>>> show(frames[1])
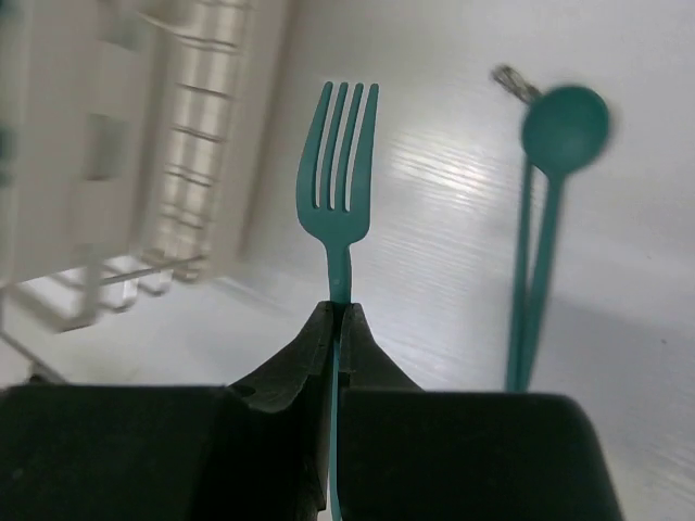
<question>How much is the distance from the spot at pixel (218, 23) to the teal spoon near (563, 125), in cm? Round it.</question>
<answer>21 centimeters.</answer>
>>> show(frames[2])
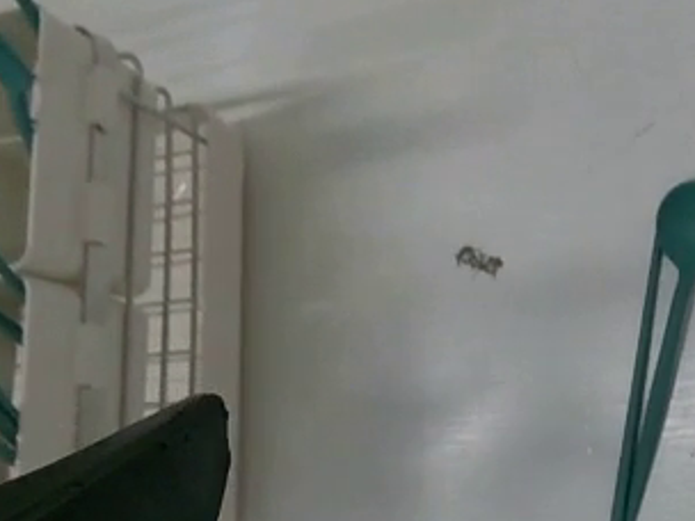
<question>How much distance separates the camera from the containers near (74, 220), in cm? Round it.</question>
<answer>46 centimeters.</answer>
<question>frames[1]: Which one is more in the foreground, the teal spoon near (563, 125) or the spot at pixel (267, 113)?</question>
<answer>The teal spoon near (563, 125).</answer>
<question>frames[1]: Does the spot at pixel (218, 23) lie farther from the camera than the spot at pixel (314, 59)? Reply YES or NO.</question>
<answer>NO.</answer>
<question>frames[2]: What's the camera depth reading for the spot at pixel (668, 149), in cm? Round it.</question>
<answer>45 centimeters.</answer>
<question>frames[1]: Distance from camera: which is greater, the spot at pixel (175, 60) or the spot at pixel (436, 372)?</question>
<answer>The spot at pixel (436, 372).</answer>
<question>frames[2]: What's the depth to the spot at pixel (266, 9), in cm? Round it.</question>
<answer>62 centimeters.</answer>
